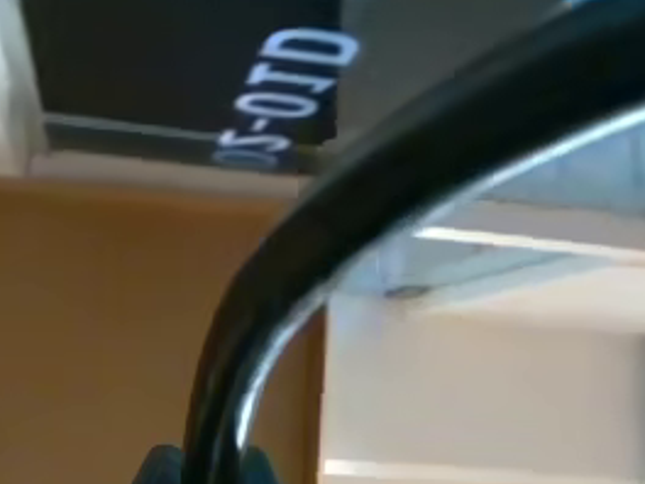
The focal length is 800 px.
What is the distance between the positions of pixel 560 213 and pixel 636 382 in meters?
1.386

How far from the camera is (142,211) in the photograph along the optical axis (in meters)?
1.052

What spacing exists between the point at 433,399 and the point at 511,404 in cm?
22.6

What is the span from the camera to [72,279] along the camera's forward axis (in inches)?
39.75

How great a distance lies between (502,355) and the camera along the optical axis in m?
2.359

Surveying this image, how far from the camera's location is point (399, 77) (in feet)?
2.613

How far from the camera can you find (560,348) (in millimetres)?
2394

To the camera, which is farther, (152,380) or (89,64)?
(152,380)

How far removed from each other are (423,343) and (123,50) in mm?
1711

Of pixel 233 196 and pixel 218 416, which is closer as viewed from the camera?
pixel 218 416

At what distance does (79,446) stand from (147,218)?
12.00 inches

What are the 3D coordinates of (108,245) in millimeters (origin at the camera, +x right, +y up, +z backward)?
(-286, -5, -1031)

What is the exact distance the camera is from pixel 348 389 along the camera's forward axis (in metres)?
2.258

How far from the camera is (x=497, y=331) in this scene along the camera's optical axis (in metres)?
2.364

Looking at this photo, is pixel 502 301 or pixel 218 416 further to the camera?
pixel 502 301

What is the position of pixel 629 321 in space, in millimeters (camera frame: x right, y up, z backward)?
(772, -200, -2148)

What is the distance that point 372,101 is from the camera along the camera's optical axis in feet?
2.825

